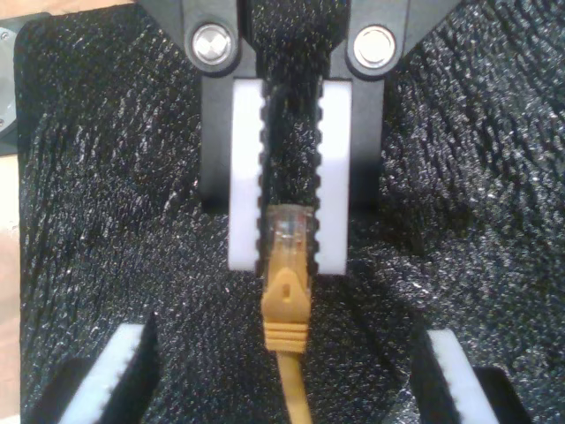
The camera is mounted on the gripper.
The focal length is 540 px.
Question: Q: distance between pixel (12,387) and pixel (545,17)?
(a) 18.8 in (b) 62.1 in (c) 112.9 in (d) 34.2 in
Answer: (a) 18.8 in

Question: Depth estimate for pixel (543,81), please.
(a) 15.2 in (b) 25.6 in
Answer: (a) 15.2 in

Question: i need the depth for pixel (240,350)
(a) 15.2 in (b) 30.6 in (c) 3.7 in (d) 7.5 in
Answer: (a) 15.2 in

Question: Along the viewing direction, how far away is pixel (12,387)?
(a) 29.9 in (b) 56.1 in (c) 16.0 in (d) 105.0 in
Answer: (c) 16.0 in

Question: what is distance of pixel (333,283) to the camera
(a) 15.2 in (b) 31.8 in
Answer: (a) 15.2 in

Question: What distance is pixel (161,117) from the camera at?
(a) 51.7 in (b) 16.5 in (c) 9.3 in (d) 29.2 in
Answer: (b) 16.5 in

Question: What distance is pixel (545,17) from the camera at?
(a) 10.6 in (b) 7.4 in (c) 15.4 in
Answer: (c) 15.4 in

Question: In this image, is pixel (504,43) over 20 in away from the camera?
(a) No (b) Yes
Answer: (a) No

